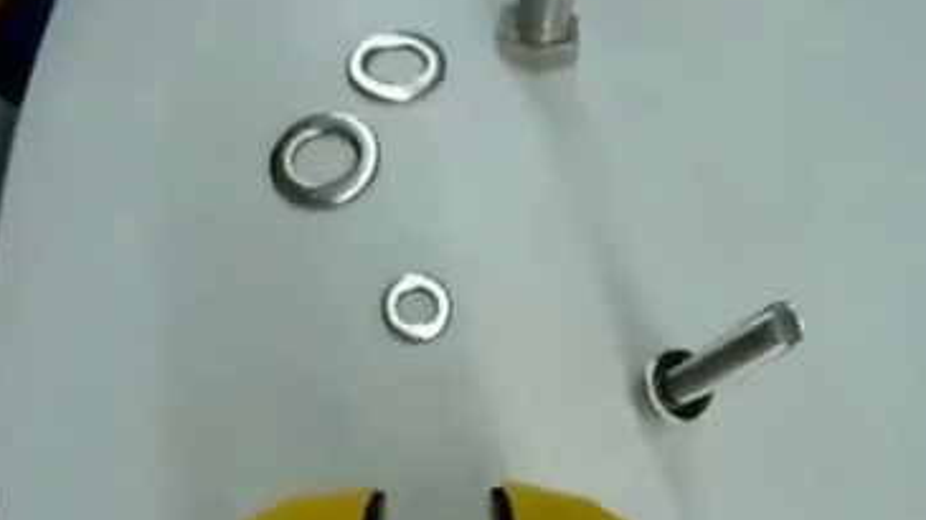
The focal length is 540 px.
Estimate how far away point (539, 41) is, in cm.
18.1
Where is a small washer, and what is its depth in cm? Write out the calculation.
Position in the image: (389, 41)
Edges: (348, 68), (445, 68)
Apparent span = 445 - 348 = 97 px
Real span: about 3.6 cm
Distance = focal length * real span / apparent span = 540 * 3.6 / 97 = 20.0 cm
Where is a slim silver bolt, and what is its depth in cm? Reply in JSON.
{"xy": [683, 381], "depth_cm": 11.9}
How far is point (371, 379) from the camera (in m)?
0.142
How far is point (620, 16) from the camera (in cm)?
20.4
